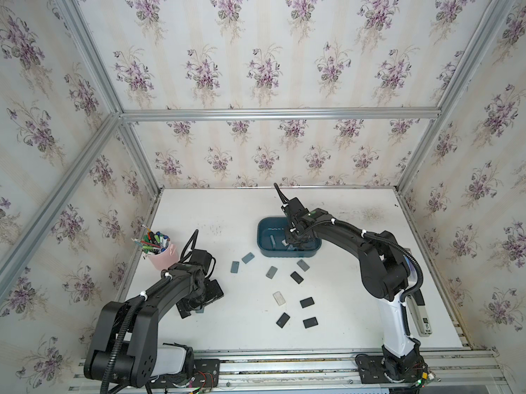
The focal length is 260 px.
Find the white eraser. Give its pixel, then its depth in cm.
(280, 300), 87.2 cm
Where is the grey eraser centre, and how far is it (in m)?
(272, 270), 0.949 m
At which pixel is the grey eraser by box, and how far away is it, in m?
(304, 267), 0.962 m
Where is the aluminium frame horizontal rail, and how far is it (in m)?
(242, 114), 0.971 m
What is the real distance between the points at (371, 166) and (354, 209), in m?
0.224
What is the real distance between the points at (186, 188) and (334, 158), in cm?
71.1
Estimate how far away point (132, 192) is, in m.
1.071
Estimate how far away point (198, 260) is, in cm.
73.1
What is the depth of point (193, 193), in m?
1.242
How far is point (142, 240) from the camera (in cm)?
86.8
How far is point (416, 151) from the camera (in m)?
1.097
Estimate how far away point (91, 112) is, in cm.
82.5
